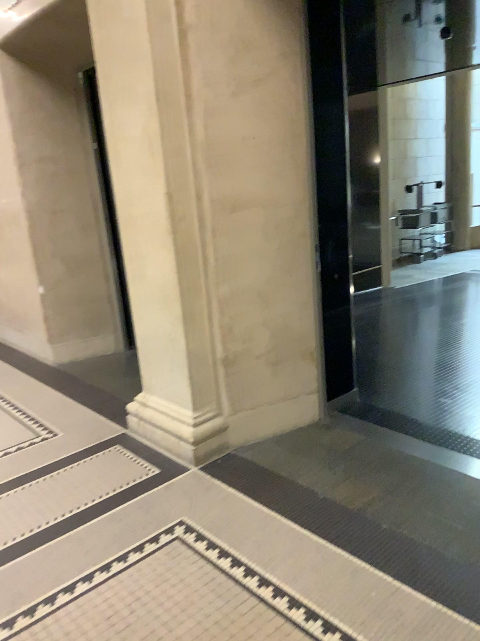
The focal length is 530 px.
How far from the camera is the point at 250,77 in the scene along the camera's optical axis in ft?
9.06

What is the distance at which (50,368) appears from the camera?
4.82 metres

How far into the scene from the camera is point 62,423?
3658 mm

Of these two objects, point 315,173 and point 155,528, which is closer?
point 155,528

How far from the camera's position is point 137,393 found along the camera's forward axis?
3.97 meters

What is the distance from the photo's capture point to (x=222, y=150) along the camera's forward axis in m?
2.79

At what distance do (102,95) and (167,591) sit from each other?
2523 mm

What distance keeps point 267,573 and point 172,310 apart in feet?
4.76

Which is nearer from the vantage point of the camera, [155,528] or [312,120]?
[155,528]

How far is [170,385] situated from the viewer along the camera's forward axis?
3188mm

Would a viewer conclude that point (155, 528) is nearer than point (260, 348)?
Yes

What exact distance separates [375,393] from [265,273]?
1287mm

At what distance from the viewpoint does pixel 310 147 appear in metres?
2.99

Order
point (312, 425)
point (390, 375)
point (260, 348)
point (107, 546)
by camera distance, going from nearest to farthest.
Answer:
point (107, 546), point (260, 348), point (312, 425), point (390, 375)

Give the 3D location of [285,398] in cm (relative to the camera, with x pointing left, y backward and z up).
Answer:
(-28, -324, -51)

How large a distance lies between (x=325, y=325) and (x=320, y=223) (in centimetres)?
63

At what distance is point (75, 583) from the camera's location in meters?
2.14

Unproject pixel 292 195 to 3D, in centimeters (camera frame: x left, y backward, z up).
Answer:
(-30, -299, 66)

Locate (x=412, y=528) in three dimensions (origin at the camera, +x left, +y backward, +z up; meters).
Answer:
(-0.74, -2.28, -0.92)

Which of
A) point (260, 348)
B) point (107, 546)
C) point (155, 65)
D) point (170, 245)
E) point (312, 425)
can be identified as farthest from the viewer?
point (312, 425)

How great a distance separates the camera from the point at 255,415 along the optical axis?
317cm

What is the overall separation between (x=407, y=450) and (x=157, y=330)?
5.08 ft

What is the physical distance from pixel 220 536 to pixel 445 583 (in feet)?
3.02
